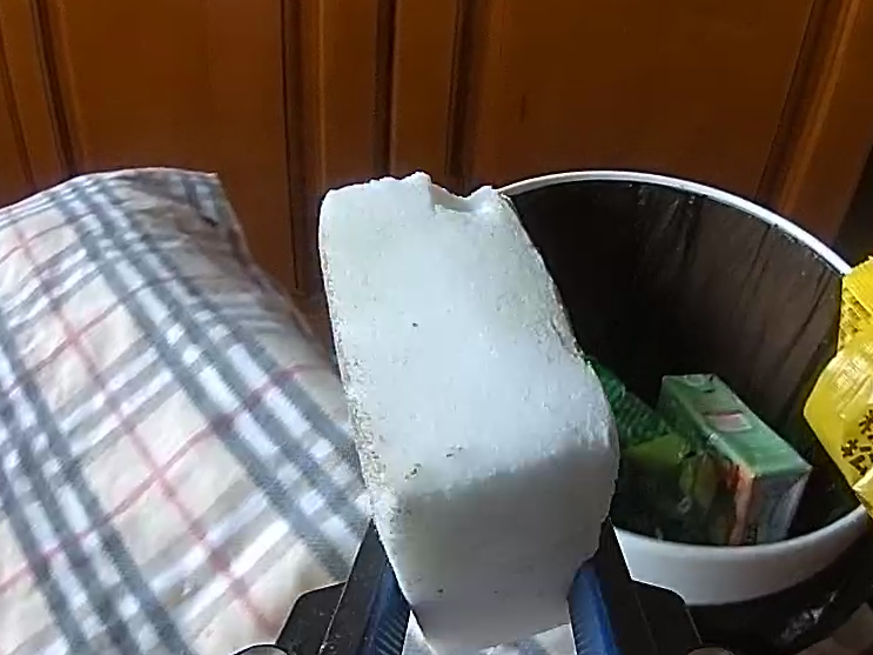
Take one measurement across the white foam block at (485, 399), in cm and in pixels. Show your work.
Real size ≈ 2.7 cm
Edge pixels: (352, 431), (594, 374)
Size in the image = √((594 - 352)² + (431 - 374)²) = 249 px
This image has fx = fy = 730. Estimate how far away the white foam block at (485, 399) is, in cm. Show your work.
Depth = focal length · real size / size in the image = 730 · 2.7 / 249 = 7.9 cm
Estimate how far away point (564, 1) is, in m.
0.558
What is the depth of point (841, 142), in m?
0.594
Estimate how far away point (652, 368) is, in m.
0.387
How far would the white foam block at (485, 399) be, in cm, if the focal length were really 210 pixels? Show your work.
Depth = focal length · real size / size in the image = 210 · 2.7 / 249 = 2.3 cm
